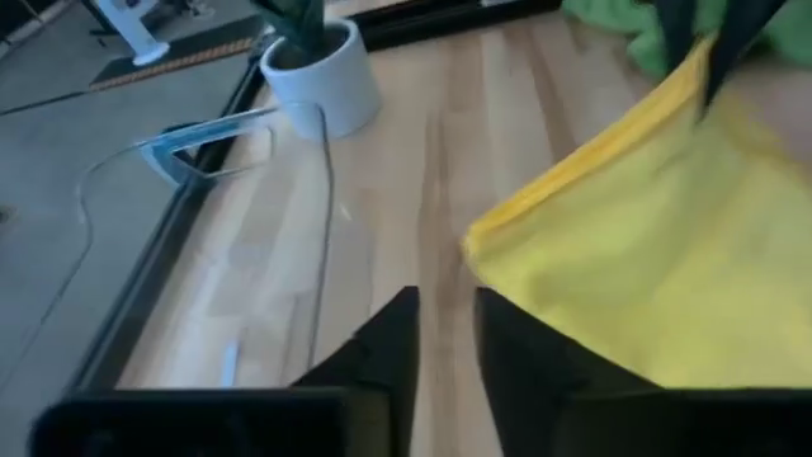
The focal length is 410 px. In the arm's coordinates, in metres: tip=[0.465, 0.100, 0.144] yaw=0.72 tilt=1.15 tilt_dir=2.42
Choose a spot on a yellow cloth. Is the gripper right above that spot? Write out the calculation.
Yellow cloth: pixel (647, 248)
Where the gripper would land: (503, 453)
Gap right in the image ≈ 0.101 m
Gap up in the image ≈ 0.098 m
Image right, in the arm's axes = (cos(yaw), sin(yaw)) = (cos(0.72), sin(0.72)) = (0.752, 0.659)
Image up, in the arm's axes = (-sin(yaw), cos(yaw)) = (-0.659, 0.752)
Move = gap right · image right + gap up · image up = 0.101 · (0.752, 0.659) + 0.098 · (-0.659, 0.752) = (0.011, 0.140) m
Goal = tip + move = (0.465, 0.100) + (0.011, 0.140) = (0.476, 0.240) m
Length of the move = √(0.011² + 0.140²) = 0.140 m
Lined up (within 0.02 m)? 0.140 ≥ 0.02, so no
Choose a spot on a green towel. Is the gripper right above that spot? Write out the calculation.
Green towel: pixel (784, 32)
Where the gripper would land: (503, 453)
Gap right in the image ≈ 0.243 m
Gap up in the image ≈ 0.246 m
Image right, in the arm's axes = (cos(yaw), sin(yaw)) = (cos(0.72), sin(0.72)) = (0.752, 0.659)
Image up, in the arm's axes = (-sin(yaw), cos(yaw)) = (-0.659, 0.752)
Move = gap right · image right + gap up · image up = 0.243 · (0.752, 0.659) + 0.246 · (-0.659, 0.752) = (0.021, 0.345) m
Goal = tip + move = (0.465, 0.100) + (0.021, 0.345) = (0.486, 0.445) m
Length of the move = √(0.021² + 0.345²) = 0.346 m
Lined up (within 0.02 m)? 0.346 ≥ 0.02, so no
